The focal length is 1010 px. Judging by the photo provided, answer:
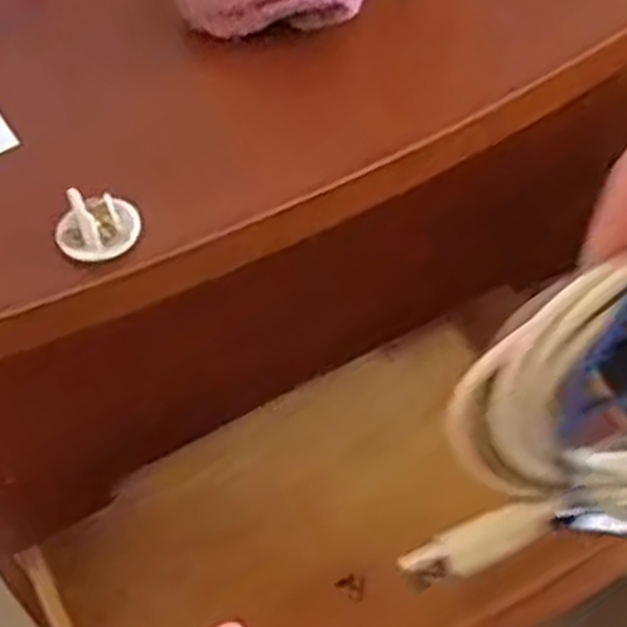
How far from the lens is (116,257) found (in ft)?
1.334

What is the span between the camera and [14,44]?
52.1 centimetres

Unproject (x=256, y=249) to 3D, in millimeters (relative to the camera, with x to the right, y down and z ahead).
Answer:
(-24, -27, 425)

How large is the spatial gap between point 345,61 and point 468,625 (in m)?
0.516

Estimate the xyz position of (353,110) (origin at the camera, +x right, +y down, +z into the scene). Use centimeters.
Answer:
(1.9, -9.4, 46.3)

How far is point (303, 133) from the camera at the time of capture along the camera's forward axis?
1.485 ft

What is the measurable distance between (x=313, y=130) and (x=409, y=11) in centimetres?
9.7

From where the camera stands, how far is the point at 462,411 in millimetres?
258

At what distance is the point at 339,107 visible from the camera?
1.520 feet

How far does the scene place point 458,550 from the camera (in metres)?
0.268

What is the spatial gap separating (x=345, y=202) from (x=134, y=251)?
9.4 cm

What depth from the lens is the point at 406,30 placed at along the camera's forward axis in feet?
1.622

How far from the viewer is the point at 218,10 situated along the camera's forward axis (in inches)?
18.58

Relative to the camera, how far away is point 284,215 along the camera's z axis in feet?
1.417

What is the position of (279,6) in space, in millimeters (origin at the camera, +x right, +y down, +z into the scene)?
(-16, -144, 469)
